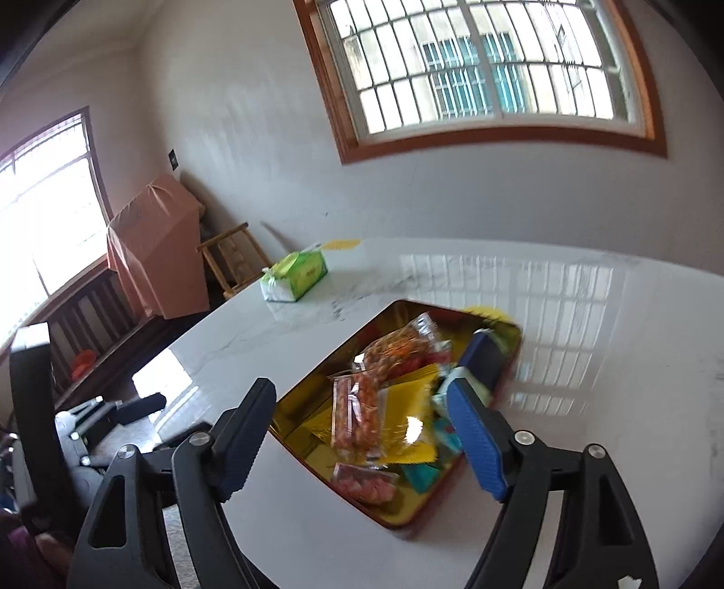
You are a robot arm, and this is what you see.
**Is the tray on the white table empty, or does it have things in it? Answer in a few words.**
it has packets in it

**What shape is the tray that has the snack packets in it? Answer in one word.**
rectangular

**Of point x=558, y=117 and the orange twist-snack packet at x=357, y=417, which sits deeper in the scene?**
Point x=558, y=117.

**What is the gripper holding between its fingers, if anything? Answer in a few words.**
nothing

